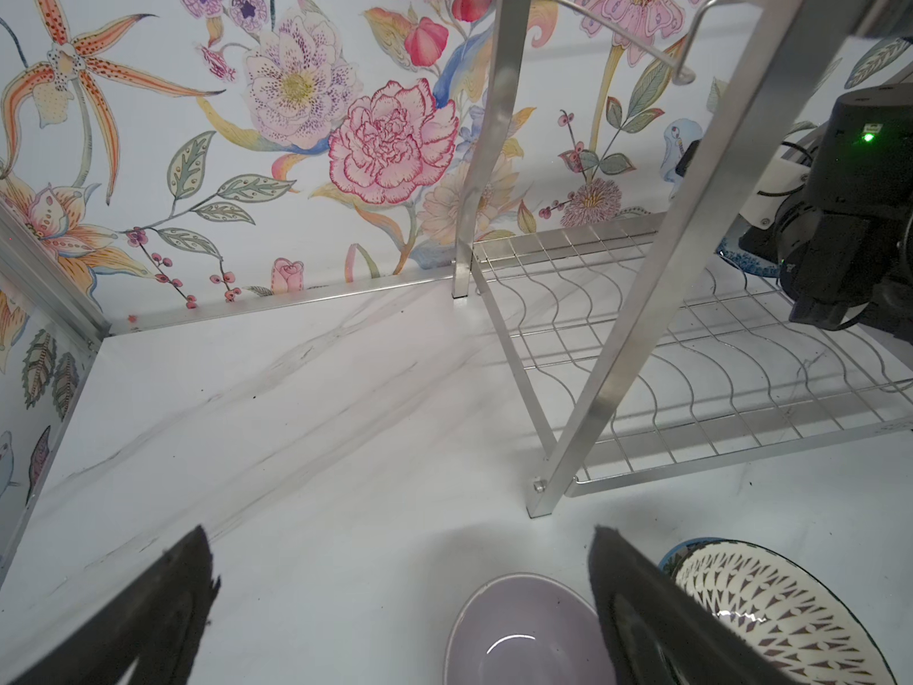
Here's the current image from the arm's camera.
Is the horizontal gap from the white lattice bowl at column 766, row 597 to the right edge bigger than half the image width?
no
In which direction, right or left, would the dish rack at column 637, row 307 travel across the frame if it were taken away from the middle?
right
